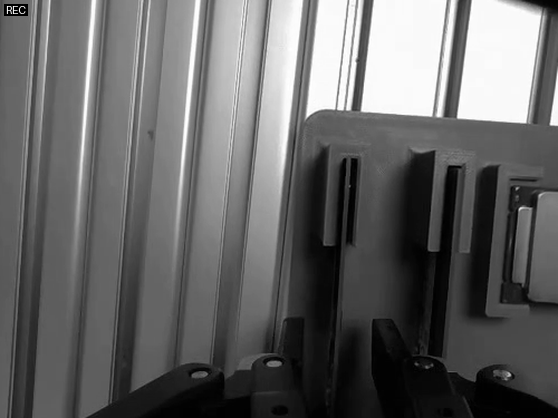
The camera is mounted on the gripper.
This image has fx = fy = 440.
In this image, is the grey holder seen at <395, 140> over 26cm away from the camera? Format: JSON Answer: {"result": false}
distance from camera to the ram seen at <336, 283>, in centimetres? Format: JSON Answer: {"result_cm": 16.1}
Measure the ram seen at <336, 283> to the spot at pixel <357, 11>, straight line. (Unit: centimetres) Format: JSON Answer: {"result_cm": 10.8}
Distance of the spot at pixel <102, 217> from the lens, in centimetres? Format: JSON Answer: {"result_cm": 18.1}
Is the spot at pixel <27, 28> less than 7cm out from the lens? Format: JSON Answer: {"result": false}
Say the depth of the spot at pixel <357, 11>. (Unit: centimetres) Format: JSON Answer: {"result_cm": 17.5}
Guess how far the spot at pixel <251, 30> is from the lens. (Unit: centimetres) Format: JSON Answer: {"result_cm": 17.7}
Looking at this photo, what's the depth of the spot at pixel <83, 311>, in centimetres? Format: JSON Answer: {"result_cm": 18.3}
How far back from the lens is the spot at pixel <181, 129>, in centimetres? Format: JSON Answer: {"result_cm": 17.8}
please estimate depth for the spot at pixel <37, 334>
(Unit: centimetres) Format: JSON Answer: {"result_cm": 18.5}
